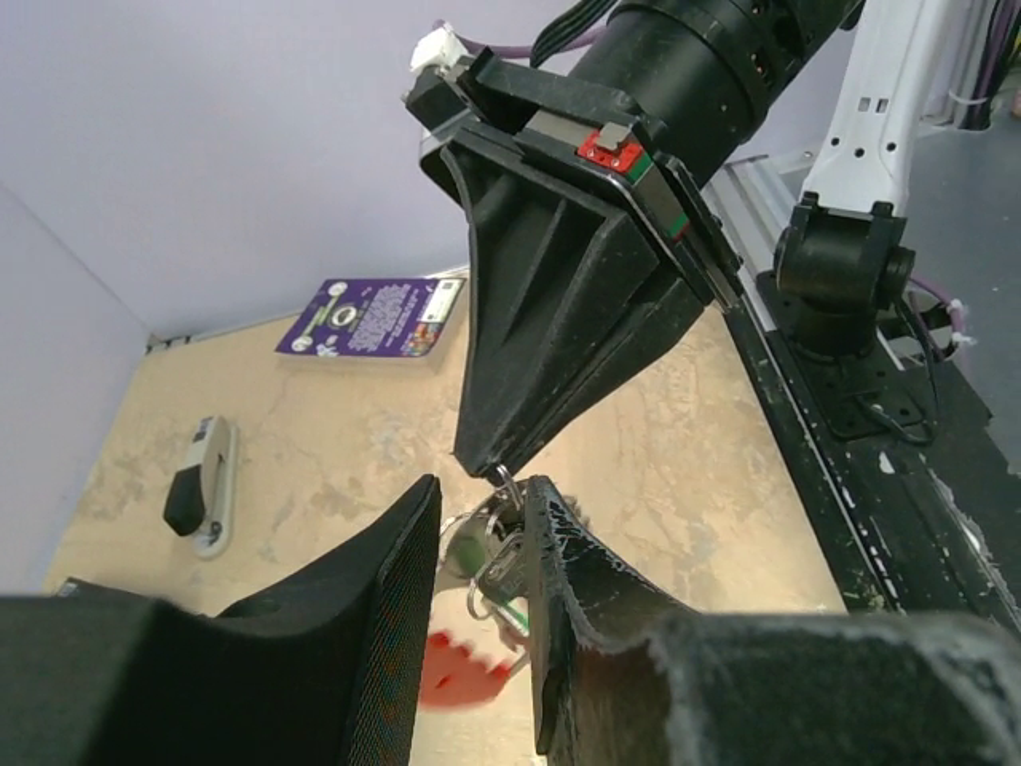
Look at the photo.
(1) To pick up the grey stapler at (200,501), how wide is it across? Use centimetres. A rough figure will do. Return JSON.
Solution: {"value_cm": 6}
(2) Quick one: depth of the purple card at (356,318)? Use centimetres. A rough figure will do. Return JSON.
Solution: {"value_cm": 71}
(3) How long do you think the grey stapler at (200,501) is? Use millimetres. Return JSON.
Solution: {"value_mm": 137}
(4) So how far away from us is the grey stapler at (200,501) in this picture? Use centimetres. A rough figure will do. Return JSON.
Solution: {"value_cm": 56}
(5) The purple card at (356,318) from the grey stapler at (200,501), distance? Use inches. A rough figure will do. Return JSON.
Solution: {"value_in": 10}
